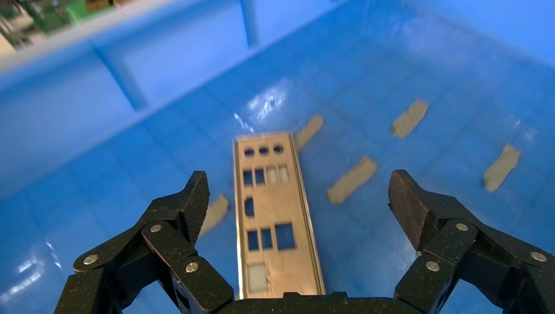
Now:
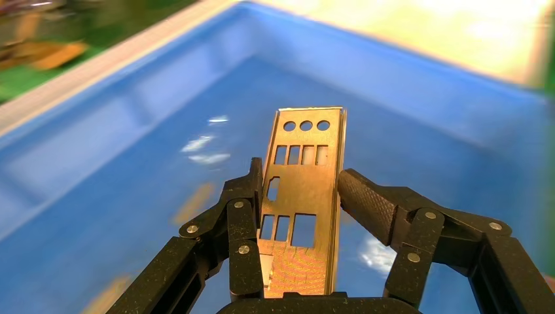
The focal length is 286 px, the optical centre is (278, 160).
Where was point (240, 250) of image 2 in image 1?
on the gripper
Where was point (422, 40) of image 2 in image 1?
out of view
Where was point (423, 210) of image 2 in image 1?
on the gripper
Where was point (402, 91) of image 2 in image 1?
out of view
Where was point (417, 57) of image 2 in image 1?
out of view
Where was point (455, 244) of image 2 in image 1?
on the gripper
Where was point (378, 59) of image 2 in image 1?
out of view
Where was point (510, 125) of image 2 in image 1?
out of view
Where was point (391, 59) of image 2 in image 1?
out of view
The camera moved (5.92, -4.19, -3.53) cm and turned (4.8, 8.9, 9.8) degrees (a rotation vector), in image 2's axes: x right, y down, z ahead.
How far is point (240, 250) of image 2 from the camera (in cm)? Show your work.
Same point in image 1: it moves with the camera, so can't triangulate
Estimated depth ≈ 9.4 cm
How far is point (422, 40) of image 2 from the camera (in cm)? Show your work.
Same point in image 1: out of view, so can't triangulate
Estimated depth ≈ 40.4 cm
